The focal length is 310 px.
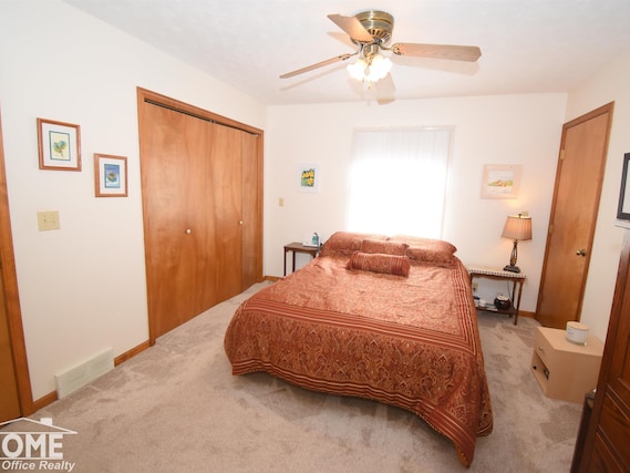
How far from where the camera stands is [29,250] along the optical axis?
6.03 feet

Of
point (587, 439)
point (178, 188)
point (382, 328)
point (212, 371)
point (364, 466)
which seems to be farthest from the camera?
point (178, 188)

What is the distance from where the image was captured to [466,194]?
3551mm

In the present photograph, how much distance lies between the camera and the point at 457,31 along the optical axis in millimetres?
2029

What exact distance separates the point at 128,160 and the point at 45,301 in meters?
1.12

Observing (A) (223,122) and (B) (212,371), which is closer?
(B) (212,371)

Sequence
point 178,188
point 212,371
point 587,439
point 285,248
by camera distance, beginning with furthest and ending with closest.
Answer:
point 285,248
point 178,188
point 212,371
point 587,439

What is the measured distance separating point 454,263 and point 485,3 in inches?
87.6

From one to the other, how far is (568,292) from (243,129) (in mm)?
3776

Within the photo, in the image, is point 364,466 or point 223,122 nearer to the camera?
point 364,466

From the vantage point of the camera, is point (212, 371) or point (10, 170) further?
point (212, 371)

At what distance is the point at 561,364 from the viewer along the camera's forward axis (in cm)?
208

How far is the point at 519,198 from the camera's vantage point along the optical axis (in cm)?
338

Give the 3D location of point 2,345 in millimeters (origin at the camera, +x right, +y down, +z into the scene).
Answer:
(-1741, 606, 1750)

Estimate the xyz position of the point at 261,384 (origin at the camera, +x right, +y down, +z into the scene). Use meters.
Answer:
(-0.38, 1.06, 2.21)

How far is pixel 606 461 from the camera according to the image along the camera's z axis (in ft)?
3.24

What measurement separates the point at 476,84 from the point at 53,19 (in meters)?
3.36

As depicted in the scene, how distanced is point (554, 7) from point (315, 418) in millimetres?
2770

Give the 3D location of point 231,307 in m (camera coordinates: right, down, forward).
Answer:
(-0.95, 0.82, 3.57)

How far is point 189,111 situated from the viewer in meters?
2.90

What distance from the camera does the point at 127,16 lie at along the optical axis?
2.04 m

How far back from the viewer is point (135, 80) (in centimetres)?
238

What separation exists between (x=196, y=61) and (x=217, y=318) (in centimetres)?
247
